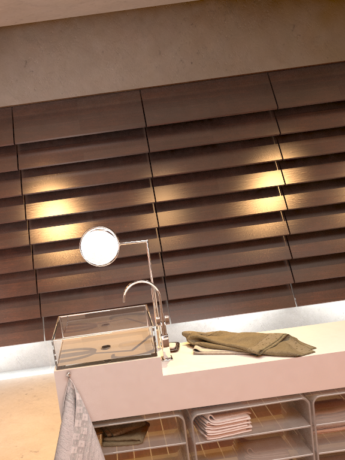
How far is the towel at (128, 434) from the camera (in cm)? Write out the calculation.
Edge pixels: (102, 438), (147, 431)
Actual span ≈ 19.5 cm
Apparent span = √((147 - 102)² + (438 - 431)²) = 46 px
Focal length ≈ 530 px
Distance = focal length × actual span / apparent span = 530 × 19.5 / 46 = 224.7 cm
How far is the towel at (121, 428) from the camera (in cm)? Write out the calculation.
Edge pixels: (102, 430), (147, 423)
Actual span ≈ 20.2 cm
Apparent span = √((147 - 102)² + (430 - 423)²) = 46 px
Distance = focal length × actual span / apparent span = 530 × 20.2 / 46 = 232.7 cm
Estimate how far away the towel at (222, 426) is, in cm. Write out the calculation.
Edge pixels: (196, 428), (250, 421)
Actual span ≈ 23.0 cm
Apparent span = √((250 - 196)² + (428 - 421)²) = 54 px
Distance = focal length × actual span / apparent span = 530 × 23.0 / 54 = 225.7 cm
